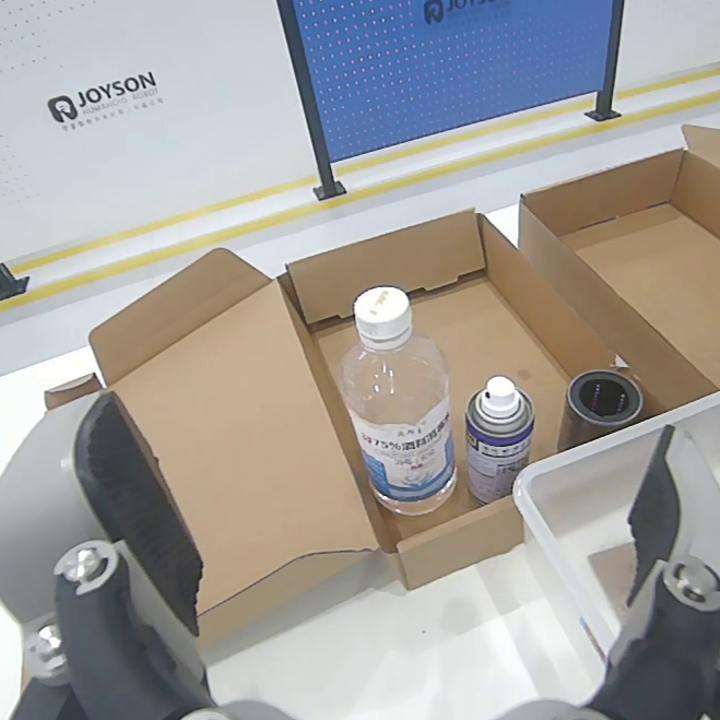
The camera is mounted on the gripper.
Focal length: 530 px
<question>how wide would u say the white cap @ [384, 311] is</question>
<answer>About 1.2 inches.</answer>
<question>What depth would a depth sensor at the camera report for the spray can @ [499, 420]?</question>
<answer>About 12.9 inches.</answer>
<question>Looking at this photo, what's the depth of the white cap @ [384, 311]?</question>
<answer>About 10.9 inches.</answer>
